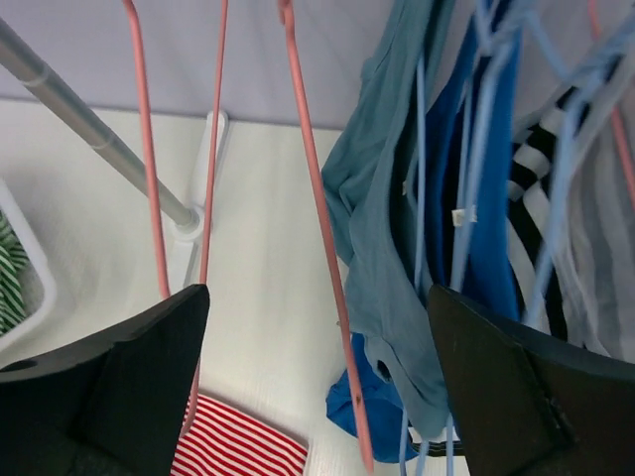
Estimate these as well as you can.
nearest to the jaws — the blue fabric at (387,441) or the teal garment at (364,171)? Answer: the teal garment
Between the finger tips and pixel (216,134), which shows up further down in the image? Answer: the finger tips
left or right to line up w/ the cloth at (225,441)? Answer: left
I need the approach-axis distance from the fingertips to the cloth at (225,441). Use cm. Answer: 4.0 cm
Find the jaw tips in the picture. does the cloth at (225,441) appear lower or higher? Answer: lower
